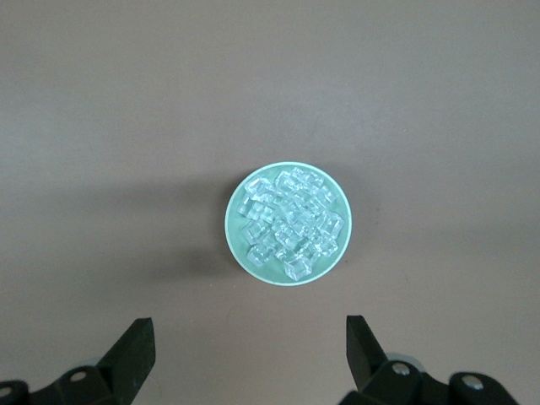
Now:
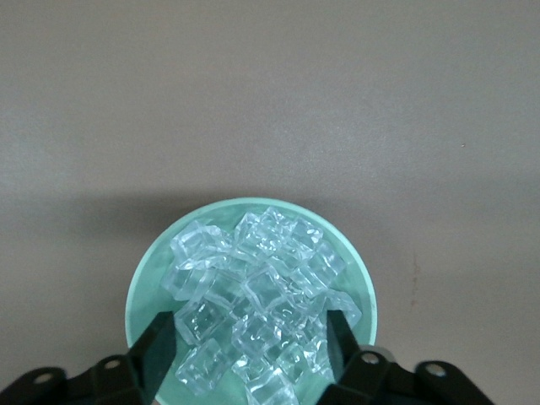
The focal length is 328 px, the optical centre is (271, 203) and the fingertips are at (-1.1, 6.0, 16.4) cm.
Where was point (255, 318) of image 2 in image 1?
[287, 228]
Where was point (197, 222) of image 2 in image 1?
[257, 175]
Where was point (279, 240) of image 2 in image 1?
[301, 183]
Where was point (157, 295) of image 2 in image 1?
[237, 216]
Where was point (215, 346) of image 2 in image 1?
[267, 243]
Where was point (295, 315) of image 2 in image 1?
[309, 226]
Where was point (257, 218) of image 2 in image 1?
[288, 173]
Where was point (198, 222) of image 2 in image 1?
[257, 175]
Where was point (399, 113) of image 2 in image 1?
[368, 112]
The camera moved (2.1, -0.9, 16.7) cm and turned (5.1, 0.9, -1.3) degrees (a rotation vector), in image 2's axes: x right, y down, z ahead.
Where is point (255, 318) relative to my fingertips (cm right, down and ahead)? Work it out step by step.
Match in image 1: (287, 228)
Lens distortion: small
With the camera's turn undone = (287, 228) rotated by (-5.1, -0.9, 1.3) degrees = (281, 258)
Parallax in y = 258 − 318 = -60 px
Pixels from centre = 258 − 203 = 55 px
Depth = (focal length × move down − pixels from centre × move ahead) ÷ parallax = (328 × (-0.9) − 55 × 16.7) ÷ (-60) = (-295.2 − 918.5) ÷ (-60) = -1213.7 ÷ (-60) = 20.2 cm
Right of the camera = (x − centre x) × depth ÷ focal length = (255 − 271) × 20.2 ÷ 328 = -1.0 cm
Down from the camera = (y − centre y) × depth ÷ focal length = (318 − 203) × 20.2 ÷ 328 = 7.1 cm
From the fingertips = (right, down, depth) − fingertips = (-1.0, 7.1, 20.2) − (-1.1, 6.0, 16.4) = (0.1, 1.1, 3.8) cm
Between the fingers? no
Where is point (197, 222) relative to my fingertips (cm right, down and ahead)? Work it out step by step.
Match in image 1: (257, 175)
Lens distortion: small
With the camera's turn undone = (257, 175) rotated by (-5.1, -0.9, 1.3) degrees = (252, 204)
Parallax in x = 252 − 197 = 55 px
Pixels from centre = 252 − 271 = -19 px
Depth = (focal length × move right − pixels from centre × move ahead) ÷ parallax = (328 × 2.1 − (-19) × 16.7) ÷ 55 = (688.8 − (-317.3)) ÷ 55 = 1006.1 ÷ 55 = 18.3 cm
Right of the camera = (x − centre x) × depth ÷ focal length = (197 − 271) × 18.3 ÷ 328 = -4.1 cm
Down from the camera = (y − centre y) × depth ÷ focal length = (222 − 203) × 18.3 ÷ 328 = 1.1 cm
From the fingertips = (right, down, depth) − fingertips = (-4.1, 1.1, 18.3) − (-1.1, 6.0, 16.4) = (-3.0, -4.9, 1.9) cm
Between the fingers? no
